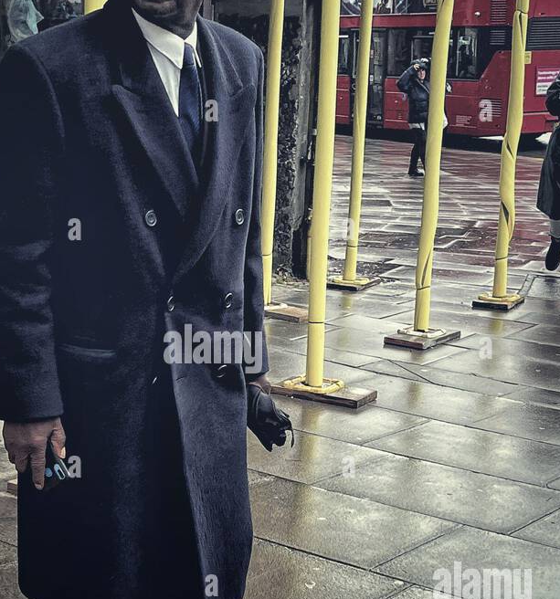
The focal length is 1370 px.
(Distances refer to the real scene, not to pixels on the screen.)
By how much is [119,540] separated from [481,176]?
1905 cm

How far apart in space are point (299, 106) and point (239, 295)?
300 inches

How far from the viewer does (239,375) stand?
3354mm

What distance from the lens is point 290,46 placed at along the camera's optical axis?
35.7 ft

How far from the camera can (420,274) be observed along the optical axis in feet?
29.0

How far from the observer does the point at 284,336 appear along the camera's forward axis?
29.4 ft

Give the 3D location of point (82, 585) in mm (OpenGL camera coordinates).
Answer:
(-465, -675, -3173)

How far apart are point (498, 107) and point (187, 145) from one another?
79.3 ft

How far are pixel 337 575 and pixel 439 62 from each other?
5.24 metres

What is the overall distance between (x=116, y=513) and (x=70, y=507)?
0.12 meters

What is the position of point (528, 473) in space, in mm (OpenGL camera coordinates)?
(1126, -790, -6222)

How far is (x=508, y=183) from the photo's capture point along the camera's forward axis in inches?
396

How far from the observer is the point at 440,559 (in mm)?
5075

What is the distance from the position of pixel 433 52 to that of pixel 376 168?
14.4 metres

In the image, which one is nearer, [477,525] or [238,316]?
[238,316]

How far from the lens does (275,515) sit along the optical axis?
5.49m

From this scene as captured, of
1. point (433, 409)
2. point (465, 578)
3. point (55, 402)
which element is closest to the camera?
point (55, 402)

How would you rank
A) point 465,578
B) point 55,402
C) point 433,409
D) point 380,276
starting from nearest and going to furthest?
point 55,402
point 465,578
point 433,409
point 380,276

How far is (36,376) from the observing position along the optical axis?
3.06 metres

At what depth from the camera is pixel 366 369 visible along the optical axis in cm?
819

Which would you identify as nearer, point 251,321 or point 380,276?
point 251,321

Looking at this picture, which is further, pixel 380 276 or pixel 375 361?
pixel 380 276

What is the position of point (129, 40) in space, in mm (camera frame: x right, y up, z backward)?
(-350, 598, -3200)
